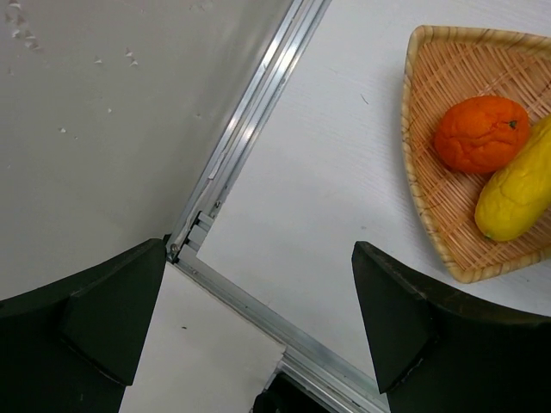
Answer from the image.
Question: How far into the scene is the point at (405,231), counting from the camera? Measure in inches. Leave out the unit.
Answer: 13.6

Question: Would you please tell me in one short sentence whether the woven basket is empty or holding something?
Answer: The woven basket is holding something.

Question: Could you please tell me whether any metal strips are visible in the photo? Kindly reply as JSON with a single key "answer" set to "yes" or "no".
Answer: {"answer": "yes"}

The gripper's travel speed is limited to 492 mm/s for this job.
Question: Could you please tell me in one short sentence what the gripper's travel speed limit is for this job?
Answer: The gripper's travel speed limit is 492 mm/s.

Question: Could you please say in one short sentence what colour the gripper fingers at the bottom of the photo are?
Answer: The gripper fingers are black.

